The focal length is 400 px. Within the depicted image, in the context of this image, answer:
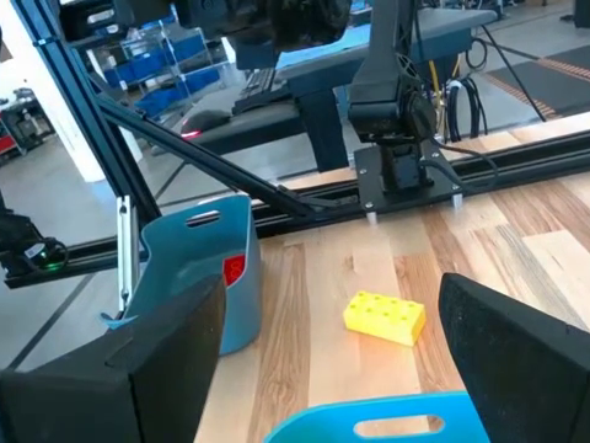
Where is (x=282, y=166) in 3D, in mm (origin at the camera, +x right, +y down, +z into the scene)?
(-96, -403, 2946)

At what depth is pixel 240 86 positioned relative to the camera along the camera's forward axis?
118.2 centimetres

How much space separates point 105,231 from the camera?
2.886m

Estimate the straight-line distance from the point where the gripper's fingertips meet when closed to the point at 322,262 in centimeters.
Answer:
36.1

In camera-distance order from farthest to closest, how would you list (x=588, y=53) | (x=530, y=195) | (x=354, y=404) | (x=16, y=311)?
(x=588, y=53) → (x=16, y=311) → (x=530, y=195) → (x=354, y=404)

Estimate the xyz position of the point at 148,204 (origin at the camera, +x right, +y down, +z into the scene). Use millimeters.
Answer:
(-203, -23, 550)

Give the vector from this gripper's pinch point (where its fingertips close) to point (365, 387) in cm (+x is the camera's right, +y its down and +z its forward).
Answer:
(4.4, 11.0, 20.0)

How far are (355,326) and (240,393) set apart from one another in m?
0.115

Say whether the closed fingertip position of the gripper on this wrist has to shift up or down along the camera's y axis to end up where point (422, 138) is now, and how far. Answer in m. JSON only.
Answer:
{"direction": "up", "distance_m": 0.117}

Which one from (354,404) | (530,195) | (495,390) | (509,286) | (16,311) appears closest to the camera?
(495,390)

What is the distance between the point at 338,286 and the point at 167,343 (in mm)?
364

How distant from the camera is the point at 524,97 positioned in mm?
3064

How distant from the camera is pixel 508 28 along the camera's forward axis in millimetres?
5171

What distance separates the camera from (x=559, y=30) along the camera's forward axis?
14.684ft

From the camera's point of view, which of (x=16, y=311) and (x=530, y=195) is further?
(x=16, y=311)

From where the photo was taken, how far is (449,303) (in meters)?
0.100

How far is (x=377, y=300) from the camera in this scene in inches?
13.96

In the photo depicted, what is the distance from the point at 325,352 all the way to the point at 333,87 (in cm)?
65.7

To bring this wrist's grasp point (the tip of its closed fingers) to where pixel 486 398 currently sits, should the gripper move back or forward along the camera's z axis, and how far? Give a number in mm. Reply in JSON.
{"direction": "back", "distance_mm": 25}

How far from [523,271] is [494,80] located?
153.26 inches

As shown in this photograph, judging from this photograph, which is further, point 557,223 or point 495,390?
point 557,223

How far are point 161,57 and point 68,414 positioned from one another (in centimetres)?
602.8

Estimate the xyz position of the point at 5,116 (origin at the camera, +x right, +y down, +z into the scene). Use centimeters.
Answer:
(-343.9, -124.6, 468.5)

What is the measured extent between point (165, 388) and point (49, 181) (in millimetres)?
5237

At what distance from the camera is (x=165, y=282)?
49.2cm

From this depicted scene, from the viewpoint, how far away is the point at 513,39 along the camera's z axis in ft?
15.319

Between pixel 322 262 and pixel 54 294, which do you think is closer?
pixel 322 262
